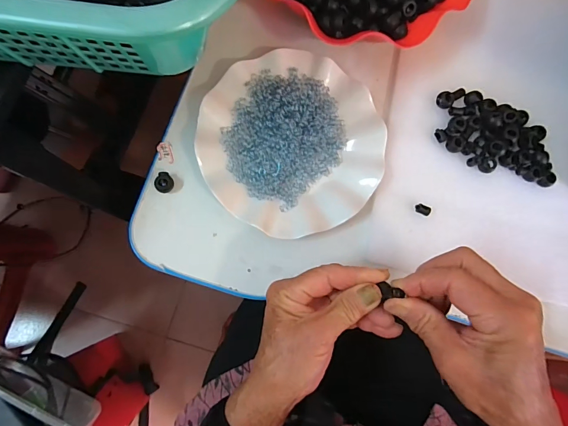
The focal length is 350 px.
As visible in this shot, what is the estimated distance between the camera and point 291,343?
25.8cm

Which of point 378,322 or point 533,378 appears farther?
point 378,322

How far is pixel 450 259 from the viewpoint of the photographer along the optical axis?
25.6 cm

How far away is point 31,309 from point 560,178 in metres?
1.125

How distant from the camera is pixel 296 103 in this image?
346 millimetres

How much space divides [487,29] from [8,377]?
87.3 centimetres

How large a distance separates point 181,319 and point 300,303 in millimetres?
770

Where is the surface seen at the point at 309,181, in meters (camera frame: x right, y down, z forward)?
(0.026, -0.032, 0.357)

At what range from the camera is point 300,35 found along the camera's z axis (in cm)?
38.5

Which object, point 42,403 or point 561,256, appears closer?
point 561,256

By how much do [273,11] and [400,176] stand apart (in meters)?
0.226

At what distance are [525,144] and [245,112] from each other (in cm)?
30.0

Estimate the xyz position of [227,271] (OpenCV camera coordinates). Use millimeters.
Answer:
(-55, 57, 340)

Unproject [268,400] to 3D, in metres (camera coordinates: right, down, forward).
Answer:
(-0.012, 0.141, 0.264)

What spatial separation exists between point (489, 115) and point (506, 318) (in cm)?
24.6

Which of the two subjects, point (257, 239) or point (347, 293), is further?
point (257, 239)

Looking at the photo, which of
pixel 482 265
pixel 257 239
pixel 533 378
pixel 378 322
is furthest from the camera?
pixel 257 239

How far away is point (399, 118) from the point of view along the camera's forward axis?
378 mm

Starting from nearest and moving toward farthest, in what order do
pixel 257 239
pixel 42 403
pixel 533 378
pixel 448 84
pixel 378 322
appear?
pixel 533 378 → pixel 378 322 → pixel 257 239 → pixel 448 84 → pixel 42 403

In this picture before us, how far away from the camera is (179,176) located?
1.152 feet

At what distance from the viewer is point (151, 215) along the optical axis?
342 mm

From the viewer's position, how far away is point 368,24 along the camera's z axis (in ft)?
1.164

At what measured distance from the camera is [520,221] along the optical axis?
0.372m
